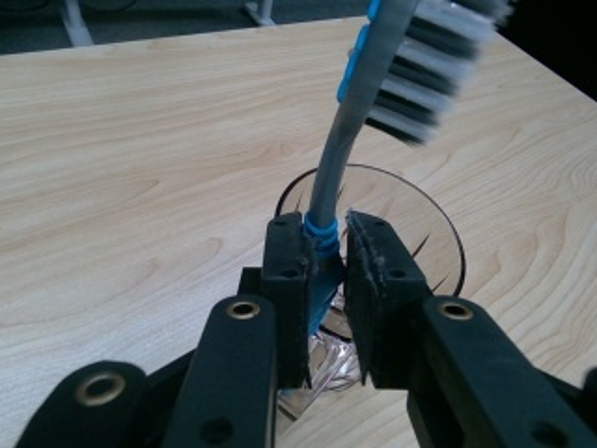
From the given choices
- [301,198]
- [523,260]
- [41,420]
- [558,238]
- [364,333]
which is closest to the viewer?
[41,420]

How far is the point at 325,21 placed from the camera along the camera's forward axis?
0.48 metres

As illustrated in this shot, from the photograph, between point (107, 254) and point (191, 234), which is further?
point (191, 234)

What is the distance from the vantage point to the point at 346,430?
209 millimetres

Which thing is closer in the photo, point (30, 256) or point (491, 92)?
point (30, 256)

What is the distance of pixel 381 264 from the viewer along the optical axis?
8.2 centimetres

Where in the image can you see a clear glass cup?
[413, 219]

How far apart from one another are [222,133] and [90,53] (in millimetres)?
147

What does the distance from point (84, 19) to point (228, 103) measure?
153.8 cm

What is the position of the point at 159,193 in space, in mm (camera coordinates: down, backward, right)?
(-21, -274, -95)

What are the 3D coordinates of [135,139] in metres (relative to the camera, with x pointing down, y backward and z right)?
(-0.064, -0.299, -0.123)

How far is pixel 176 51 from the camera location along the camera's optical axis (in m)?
0.38

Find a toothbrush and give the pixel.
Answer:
(346,120)

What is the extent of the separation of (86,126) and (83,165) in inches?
1.61

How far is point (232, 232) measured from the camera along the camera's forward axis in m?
0.27

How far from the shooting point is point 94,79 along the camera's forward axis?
1.078 feet

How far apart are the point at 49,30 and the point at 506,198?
5.421ft

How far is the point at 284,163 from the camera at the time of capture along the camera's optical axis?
31.9 centimetres

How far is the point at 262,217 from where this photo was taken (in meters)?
0.28
